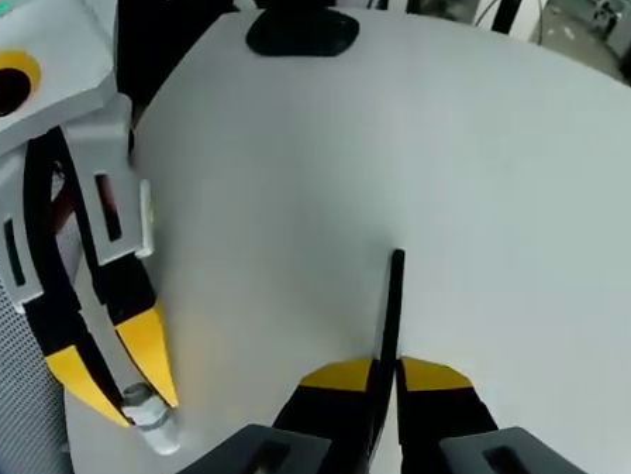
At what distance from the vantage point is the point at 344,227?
0.497ft

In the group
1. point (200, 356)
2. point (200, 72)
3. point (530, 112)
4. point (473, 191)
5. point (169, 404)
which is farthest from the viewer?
point (200, 72)

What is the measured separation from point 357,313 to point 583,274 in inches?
5.58

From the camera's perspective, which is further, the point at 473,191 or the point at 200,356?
the point at 473,191

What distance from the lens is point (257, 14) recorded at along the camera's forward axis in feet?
0.872

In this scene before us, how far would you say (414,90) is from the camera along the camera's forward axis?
0.194 m

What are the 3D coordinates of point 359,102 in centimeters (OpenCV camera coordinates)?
(2.8, -9.3, 19.0)

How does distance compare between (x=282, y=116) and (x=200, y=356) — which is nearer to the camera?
(x=200, y=356)

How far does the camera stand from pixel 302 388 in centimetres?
8.4

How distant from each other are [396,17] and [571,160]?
9.05 inches

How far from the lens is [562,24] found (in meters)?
1.683

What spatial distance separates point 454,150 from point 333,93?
0.094 m

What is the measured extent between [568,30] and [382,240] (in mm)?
3572

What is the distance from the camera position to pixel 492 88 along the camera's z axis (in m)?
0.195

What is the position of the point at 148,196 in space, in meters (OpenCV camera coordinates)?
(-0.071, -0.015, 0.110)

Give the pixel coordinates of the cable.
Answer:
[396, 294]

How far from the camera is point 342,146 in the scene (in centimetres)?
17.4

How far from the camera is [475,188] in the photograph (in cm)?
15.6
